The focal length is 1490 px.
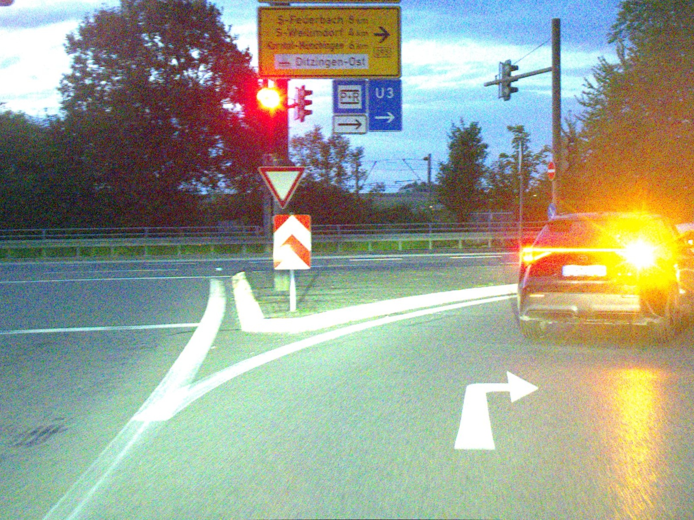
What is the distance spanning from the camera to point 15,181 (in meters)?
62.7

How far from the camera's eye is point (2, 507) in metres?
8.10

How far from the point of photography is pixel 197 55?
2460 inches

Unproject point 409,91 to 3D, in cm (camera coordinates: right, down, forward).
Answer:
(108, -292, 2584)

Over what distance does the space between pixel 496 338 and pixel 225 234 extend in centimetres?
4207

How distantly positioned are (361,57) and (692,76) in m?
47.2

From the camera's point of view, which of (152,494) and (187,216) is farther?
(187,216)

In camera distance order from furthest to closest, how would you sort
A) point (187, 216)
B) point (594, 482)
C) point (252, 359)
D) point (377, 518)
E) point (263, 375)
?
point (187, 216) > point (252, 359) > point (263, 375) > point (594, 482) > point (377, 518)

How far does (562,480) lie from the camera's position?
8983 mm

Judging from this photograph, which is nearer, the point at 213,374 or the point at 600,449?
the point at 600,449

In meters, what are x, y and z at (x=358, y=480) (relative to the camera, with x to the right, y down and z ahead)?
(0.07, 1.29, 8.79)

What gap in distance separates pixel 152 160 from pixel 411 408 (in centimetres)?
5184

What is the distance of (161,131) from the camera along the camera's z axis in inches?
2529

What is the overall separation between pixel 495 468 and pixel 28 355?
9.04 meters

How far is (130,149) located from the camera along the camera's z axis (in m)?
63.2

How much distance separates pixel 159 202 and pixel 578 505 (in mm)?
55386

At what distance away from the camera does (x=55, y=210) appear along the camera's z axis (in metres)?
63.2

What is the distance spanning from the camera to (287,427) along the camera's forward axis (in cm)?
1101

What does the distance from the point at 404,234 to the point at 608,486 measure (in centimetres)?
5340

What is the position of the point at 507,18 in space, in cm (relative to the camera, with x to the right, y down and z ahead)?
(277, -414, 2556)

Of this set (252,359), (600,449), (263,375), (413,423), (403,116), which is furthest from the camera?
(403,116)

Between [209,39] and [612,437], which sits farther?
[209,39]

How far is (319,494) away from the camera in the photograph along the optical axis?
336 inches
